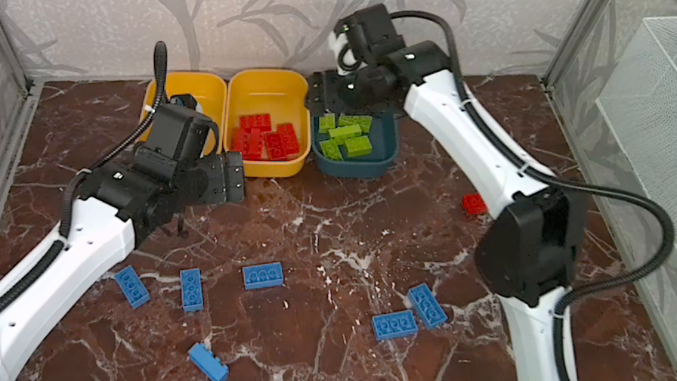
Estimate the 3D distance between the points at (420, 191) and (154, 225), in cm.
62.9
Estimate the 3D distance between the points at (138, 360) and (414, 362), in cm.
42.3
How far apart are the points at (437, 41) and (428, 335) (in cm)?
47.2
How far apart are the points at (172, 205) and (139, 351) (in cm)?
38.7
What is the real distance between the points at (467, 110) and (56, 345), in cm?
70.4
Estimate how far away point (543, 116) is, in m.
1.169
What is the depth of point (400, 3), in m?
1.130
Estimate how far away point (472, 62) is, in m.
1.257
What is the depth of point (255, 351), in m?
0.860
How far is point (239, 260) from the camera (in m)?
0.957
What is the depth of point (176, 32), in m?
1.181
